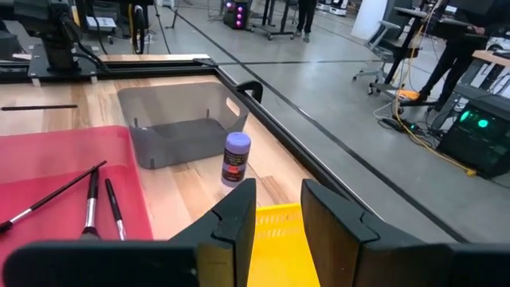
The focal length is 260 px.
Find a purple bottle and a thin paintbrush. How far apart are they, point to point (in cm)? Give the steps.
Purple bottle: pixel (237, 143), depth ≈ 33.9 cm
Thin paintbrush: pixel (49, 198), depth ≈ 32.6 cm
Offset across the image ≈ 24.9 cm
Depth offset = 33.9 − 32.6 = 1.3 cm
Distance = √(offset across the image² + depth offset²) = √(24.9² + 1.3²) = 24.9 cm
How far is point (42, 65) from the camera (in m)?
0.580
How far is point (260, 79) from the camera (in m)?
3.151
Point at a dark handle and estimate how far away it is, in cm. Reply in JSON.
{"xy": [253, 86], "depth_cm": 67.6}
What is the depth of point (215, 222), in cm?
6.8
